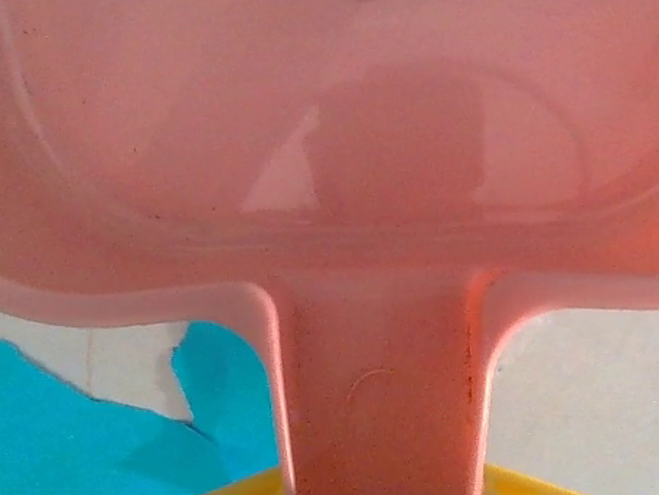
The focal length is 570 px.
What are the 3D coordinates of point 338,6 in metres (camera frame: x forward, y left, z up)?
(0.097, -0.002, 0.040)

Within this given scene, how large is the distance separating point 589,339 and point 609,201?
4.6 cm

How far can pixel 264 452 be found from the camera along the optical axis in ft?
0.455

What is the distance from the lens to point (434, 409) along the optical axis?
63 millimetres

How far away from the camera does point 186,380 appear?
133 mm

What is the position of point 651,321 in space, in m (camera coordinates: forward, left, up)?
(0.123, -0.074, -0.017)

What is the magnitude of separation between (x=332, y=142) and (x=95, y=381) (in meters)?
0.082

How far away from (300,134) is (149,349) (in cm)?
6.4

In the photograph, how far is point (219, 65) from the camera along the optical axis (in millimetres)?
100

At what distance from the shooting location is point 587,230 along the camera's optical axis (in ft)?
0.291

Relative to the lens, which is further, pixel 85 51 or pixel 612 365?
pixel 612 365

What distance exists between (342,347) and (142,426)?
9.4cm

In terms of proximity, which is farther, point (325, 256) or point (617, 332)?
point (617, 332)

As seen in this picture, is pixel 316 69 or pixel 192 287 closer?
pixel 192 287

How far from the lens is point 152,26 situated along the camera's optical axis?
0.327 feet

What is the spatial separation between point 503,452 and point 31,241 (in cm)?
11.4

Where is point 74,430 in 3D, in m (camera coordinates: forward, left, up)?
(0.139, 0.061, -0.044)

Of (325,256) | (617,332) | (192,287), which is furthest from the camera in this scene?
(617,332)

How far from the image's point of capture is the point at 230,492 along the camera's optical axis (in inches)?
3.21

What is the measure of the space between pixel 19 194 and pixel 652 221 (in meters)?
0.095

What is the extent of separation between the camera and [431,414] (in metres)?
0.063

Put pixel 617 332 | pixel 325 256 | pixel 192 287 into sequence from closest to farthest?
pixel 192 287 → pixel 325 256 → pixel 617 332

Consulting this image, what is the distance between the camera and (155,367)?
5.24 inches
